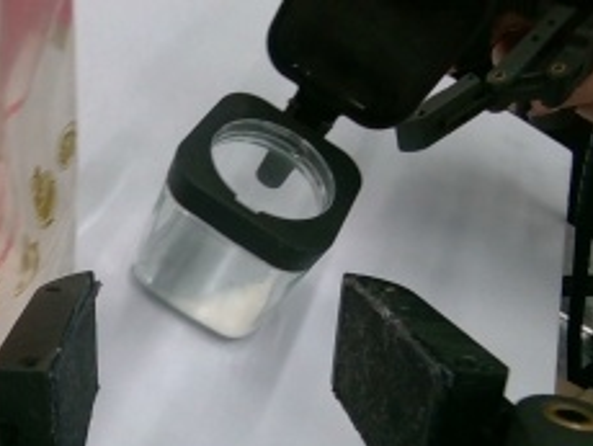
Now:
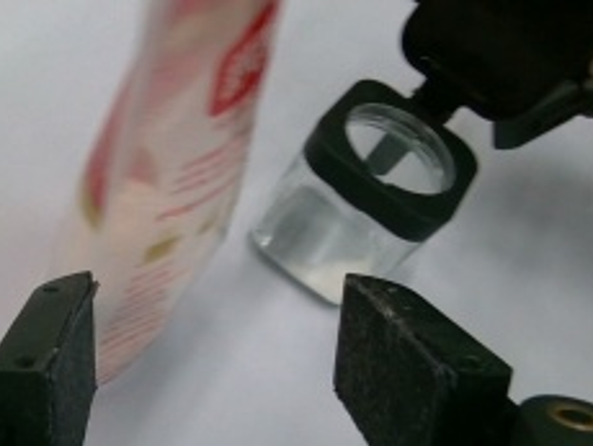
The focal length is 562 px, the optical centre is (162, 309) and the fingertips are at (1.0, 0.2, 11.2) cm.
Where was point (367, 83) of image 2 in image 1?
[237, 97]
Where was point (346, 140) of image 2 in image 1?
[212, 166]
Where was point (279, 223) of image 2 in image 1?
[166, 252]
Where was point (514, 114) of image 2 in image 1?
[399, 118]
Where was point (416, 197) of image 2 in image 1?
[291, 224]
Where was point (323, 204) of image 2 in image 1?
[206, 233]
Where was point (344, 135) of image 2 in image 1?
[210, 160]
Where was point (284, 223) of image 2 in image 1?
[171, 252]
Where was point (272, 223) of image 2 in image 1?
[156, 253]
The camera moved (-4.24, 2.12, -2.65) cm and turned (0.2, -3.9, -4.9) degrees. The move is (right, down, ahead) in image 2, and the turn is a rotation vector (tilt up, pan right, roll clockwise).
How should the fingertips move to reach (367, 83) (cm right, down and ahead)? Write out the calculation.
Match in image 1: (237, 97)
Lens distortion: small
With the camera's turn undone = (237, 97) rotated by (-0.2, 3.9, 4.9) degrees = (294, 105)
Shift in x = 294 - 367 = -73 px
Pixels from centre = 294 - 162 = 132 px
Depth = (focal length × move right - pixels from centre × move ahead) / shift = (562 × (-4.24) - 132 × (-2.65)) / (-73) = (-2382.88 - (-349.8)) / (-73) = -2033.08 / (-73) = 27.9 cm
Right of the camera = (x - centre x) × depth / focal length = (367 - 162) × 27.9 / 562 = 10.2 cm
Down from the camera = (y - centre y) × depth / focal length = (83 - 309) × 27.9 / 562 = -11.2 cm
From the fingertips = (right, down, depth) - fingertips = (10.2, -11.2, 27.9) - (1.0, 0.2, 11.2) = (9.2, -11.4, 16.7) cm
Would closing now pinch that exact spot? no
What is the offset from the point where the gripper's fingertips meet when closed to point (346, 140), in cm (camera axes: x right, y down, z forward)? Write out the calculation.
Match in image 1: (212, 166)
Lens distortion: small
With the camera's turn undone = (212, 166) rotated by (-0.2, 3.9, 4.9) degrees = (263, 173)
Shift in x = 263 - 346 = -83 px
Pixels from centre = 263 - 162 = 101 px
Depth = (focal length × move right - pixels from centre × move ahead) / shift = (562 × (-4.24) - 101 × (-2.65)) / (-83) = (-2382.88 - (-267.65)) / (-83) = -2115.23 / (-83) = 25.5 cm
Right of the camera = (x - centre x) × depth / focal length = (346 - 162) × 25.5 / 562 = 8.3 cm
Down from the camera = (y - centre y) × depth / focal length = (140 - 309) × 25.5 / 562 = -7.7 cm
From the fingertips = (right, down, depth) - fingertips = (8.3, -7.7, 25.5) - (1.0, 0.2, 11.2) = (7.3, -7.9, 14.3) cm
Would closing now pinch that exact spot? no
